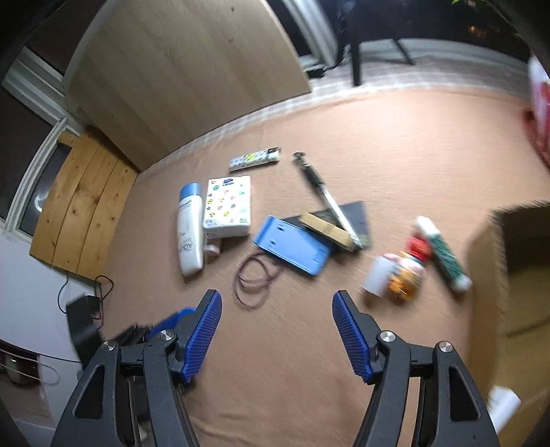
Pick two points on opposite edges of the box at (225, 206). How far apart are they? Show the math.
Physical size ≈ 5.4 cm
Edge pixels: (204, 207), (250, 206)
Size in pixels = √((250 − 204)² + (207 − 206)²) = 46 px
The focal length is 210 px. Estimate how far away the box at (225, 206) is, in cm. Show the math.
Depth = focal length × physical size / size in pixels = 210 × 5.4 / 46 = 24.7 cm
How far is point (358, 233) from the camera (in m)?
0.188
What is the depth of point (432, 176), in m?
0.167
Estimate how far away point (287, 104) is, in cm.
32.3
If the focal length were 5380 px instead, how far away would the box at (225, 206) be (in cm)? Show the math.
Depth = focal length × physical size / size in pixels = 5380 × 5.4 / 46 = 631.6 cm
